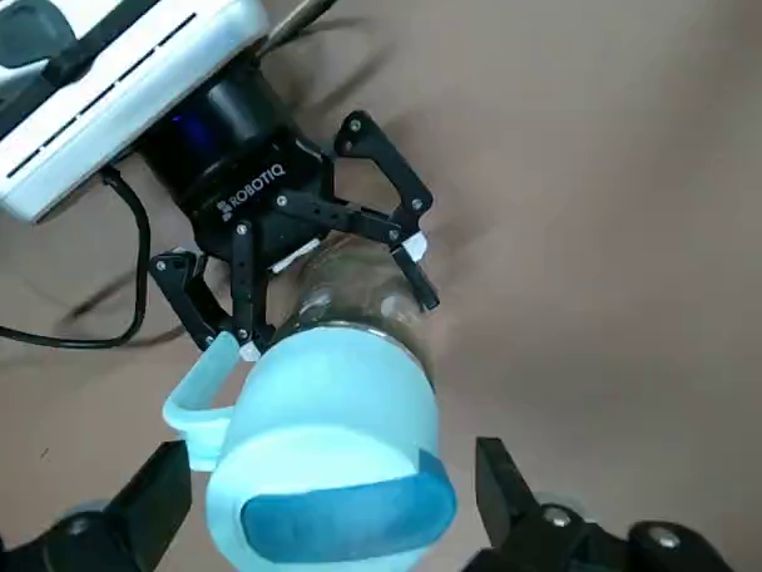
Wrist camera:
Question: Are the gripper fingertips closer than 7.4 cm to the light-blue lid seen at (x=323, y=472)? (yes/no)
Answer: Yes

